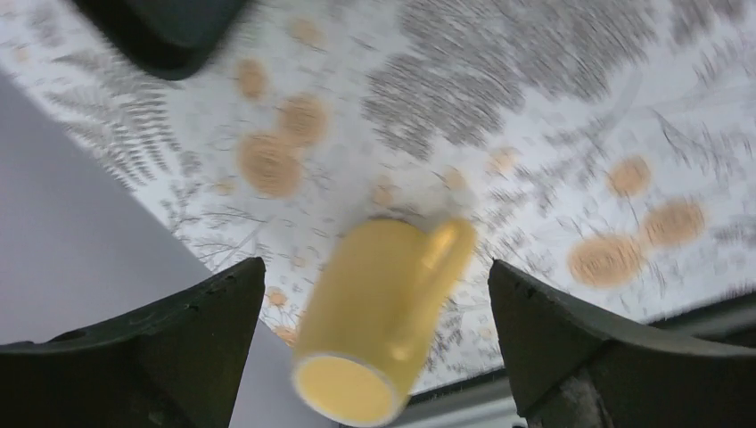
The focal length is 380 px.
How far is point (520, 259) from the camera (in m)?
0.24
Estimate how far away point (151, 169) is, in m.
0.28
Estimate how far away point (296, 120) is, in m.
0.23
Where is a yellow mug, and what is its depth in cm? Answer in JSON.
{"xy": [378, 316], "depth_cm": 18.7}
